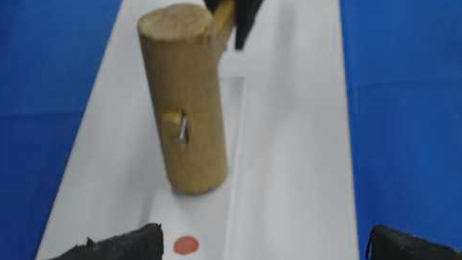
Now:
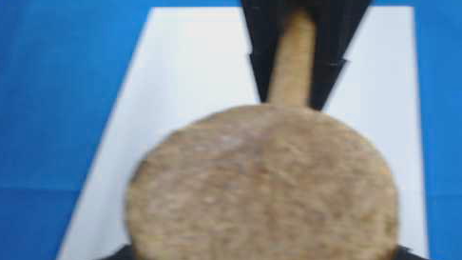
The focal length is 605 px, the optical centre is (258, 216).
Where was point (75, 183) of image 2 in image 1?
[79, 105]
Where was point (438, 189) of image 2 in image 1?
[356, 82]
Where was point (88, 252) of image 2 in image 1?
[94, 147]
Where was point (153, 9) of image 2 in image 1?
out of view
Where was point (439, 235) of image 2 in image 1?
[357, 112]
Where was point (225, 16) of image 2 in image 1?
out of view
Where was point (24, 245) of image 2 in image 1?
[44, 148]
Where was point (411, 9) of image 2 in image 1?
out of view
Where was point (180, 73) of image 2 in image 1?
hidden
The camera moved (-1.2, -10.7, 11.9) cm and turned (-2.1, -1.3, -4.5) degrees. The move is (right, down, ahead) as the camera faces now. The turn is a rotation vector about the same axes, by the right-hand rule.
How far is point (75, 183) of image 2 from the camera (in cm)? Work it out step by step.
Match in image 1: (79, 105)
Lens distortion: small
With the camera's turn undone = (79, 105) rotated by (2.1, 1.3, 4.5) degrees = (103, 69)
Parallax in y = 69 - 183 = -114 px
Pixels from centre = 69 - 216 = -147 px
Depth = (focal length * move down - pixels from centre * move ahead) / parallax = (605 * (-10.7) - (-147) * 11.9) / (-114) = (-6473.5 - (-1749.3)) / (-114) = -4724.2 / (-114) = 41.4 cm
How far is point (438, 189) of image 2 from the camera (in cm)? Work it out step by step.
Match in image 1: (356, 82)
Lens distortion: small
With the camera's turn undone = (356, 82) rotated by (2.1, 1.3, 4.5) degrees = (382, 67)
Parallax in y = 67 - 189 = -122 px
Pixels from centre = 67 - 216 = -149 px
Depth = (focal length * move down - pixels from centre * move ahead) / parallax = (605 * (-10.7) - (-149) * 11.9) / (-122) = (-6473.5 - (-1773.1)) / (-122) = -4700.4 / (-122) = 38.5 cm
